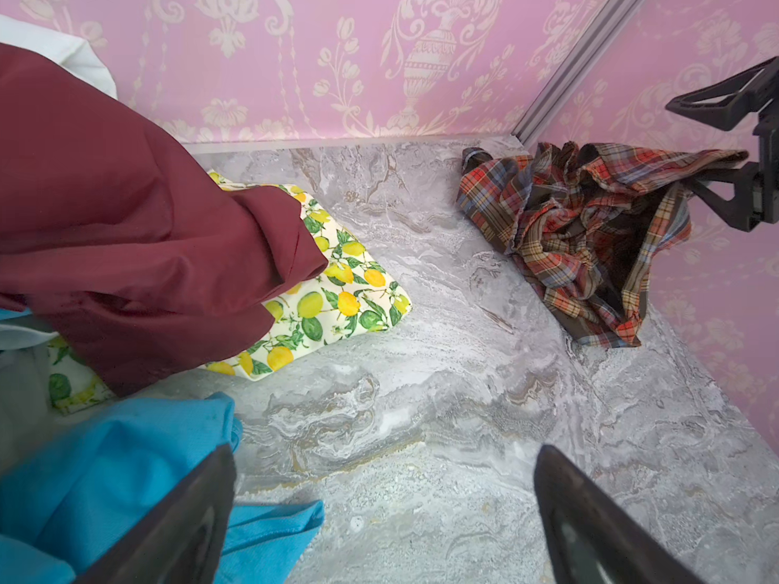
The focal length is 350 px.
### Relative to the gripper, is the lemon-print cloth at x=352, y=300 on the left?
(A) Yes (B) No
A

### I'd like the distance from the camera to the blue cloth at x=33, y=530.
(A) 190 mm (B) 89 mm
A

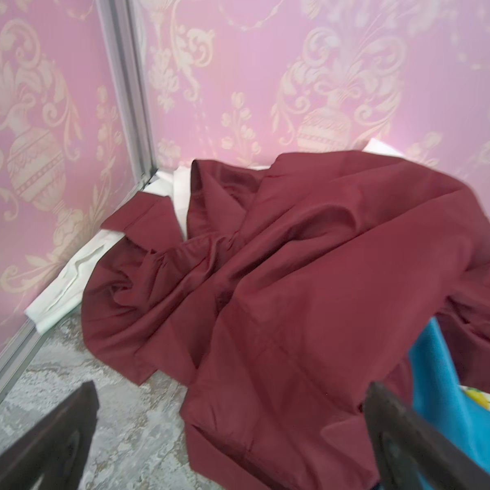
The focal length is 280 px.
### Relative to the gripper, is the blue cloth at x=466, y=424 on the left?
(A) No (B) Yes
A

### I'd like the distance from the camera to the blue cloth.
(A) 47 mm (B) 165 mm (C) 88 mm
B

